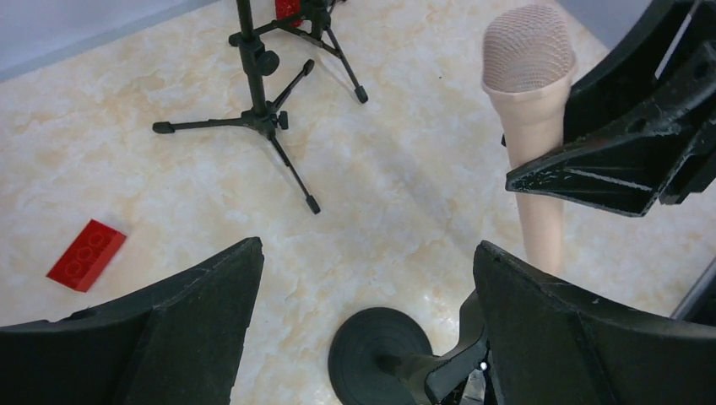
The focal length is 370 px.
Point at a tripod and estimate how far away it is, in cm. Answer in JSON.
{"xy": [262, 118], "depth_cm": 40.6}
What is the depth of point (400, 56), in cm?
53.1
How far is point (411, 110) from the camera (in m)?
0.500
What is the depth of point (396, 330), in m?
0.386
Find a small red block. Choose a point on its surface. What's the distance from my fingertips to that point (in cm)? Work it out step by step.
Where the fingertips would meet: at (363, 250), depth ≈ 14.9 cm
Small red block: at (83, 261), depth ≈ 34.7 cm
Forward = object depth − fingertip depth = 34.7 − 14.9 = 19.8 cm
Right of the fingertips ≈ -27.0 cm
Down from the fingertips ≈ 3.8 cm
Total distance = √(forward² + right² + down²) = √(19.8² + (-27.0)² + 3.8²) = 33.7 cm
